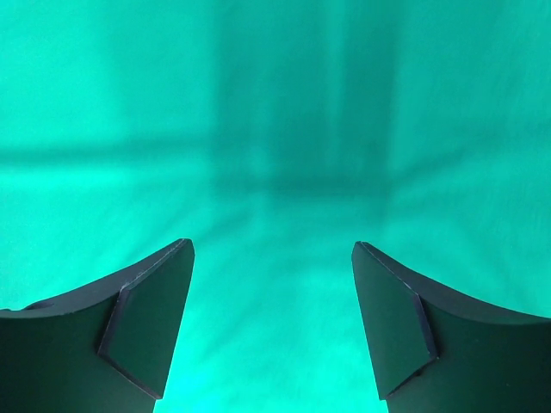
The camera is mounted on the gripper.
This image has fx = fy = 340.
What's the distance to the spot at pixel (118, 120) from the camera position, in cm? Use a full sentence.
Along the camera's viewing axis, the spot at pixel (118, 120) is 18.1 centimeters out.

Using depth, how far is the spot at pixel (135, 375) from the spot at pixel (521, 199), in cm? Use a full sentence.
The straight-line distance between the spot at pixel (135, 375) and the spot at pixel (521, 199) is 17.1 centimeters.

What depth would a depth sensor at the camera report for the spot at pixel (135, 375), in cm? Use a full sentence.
The z-distance from the camera to the spot at pixel (135, 375) is 9.0 centimeters.

